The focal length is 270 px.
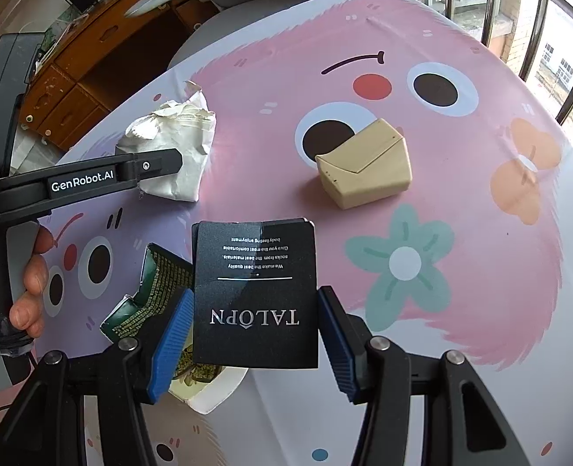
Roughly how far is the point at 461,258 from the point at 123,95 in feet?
4.914

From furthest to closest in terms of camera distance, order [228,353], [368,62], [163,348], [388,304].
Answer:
[368,62]
[388,304]
[228,353]
[163,348]

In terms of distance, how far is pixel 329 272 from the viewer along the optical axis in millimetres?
181

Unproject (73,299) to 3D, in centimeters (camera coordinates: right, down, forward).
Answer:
(-25.8, 8.7, 24.7)

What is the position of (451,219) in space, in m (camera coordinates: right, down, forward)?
(0.118, -0.008, 0.166)

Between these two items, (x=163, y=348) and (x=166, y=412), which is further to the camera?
(x=166, y=412)

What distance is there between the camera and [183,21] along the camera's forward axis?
820 millimetres

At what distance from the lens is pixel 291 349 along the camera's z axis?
0.364ft

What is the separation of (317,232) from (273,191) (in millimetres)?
50

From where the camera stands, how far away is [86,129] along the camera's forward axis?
3.525 ft

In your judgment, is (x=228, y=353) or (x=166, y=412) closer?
(x=228, y=353)

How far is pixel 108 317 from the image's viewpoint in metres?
0.171

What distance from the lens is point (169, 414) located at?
0.178 m

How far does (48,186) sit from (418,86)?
11.91 inches

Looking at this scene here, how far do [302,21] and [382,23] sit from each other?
0.106 meters

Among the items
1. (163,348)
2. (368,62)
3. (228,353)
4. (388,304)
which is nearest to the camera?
(163,348)

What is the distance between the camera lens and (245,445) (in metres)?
0.157

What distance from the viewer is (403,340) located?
154mm

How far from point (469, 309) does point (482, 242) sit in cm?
4.7

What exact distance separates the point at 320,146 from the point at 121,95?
4.468 ft

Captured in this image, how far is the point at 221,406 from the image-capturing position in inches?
6.72

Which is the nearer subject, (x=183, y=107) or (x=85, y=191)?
(x=85, y=191)

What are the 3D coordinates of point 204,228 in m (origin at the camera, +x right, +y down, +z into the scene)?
(-0.039, -0.002, 0.124)
